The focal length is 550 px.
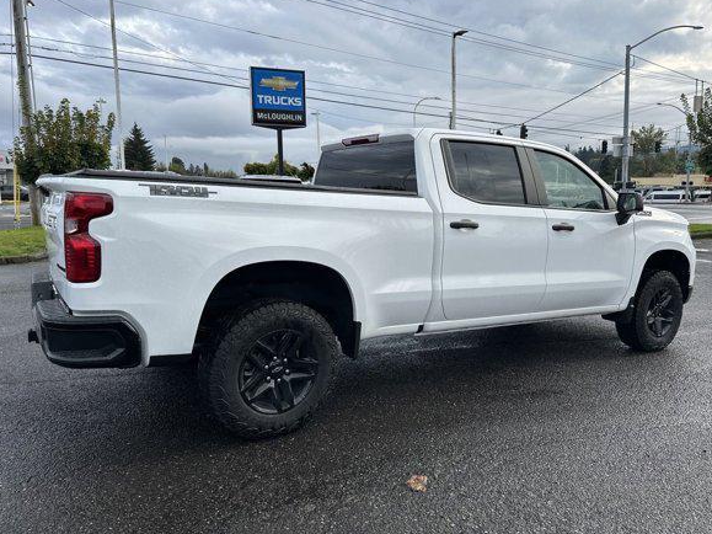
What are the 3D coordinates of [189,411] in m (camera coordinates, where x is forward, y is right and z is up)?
(3.72, -1.11, -0.97)

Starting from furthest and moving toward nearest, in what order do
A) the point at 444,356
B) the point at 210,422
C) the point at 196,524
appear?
1. the point at 444,356
2. the point at 210,422
3. the point at 196,524

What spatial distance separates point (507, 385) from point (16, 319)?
534 cm

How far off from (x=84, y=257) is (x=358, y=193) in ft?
5.09

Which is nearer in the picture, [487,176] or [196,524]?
[196,524]

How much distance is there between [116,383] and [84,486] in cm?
151

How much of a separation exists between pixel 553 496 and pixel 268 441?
1.61 meters

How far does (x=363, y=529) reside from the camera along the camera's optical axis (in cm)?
247

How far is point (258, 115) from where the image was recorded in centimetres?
1793

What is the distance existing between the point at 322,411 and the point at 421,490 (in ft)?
3.70

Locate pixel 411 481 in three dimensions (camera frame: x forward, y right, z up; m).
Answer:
(2.85, 0.29, -1.11)

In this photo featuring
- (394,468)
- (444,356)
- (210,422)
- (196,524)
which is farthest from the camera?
(444,356)

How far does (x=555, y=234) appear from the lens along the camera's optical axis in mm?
4207

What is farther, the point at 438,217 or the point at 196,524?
the point at 438,217

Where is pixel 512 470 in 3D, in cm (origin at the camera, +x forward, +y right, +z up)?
(295, 84, -109)

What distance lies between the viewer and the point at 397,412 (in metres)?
3.72

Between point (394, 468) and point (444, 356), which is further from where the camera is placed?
point (444, 356)

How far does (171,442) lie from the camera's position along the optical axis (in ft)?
10.8

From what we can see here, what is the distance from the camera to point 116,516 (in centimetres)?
257

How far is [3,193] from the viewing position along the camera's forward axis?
50.0m

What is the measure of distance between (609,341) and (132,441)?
14.7 ft

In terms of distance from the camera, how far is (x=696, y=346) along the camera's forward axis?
5.33 meters

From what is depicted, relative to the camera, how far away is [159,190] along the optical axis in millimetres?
2798
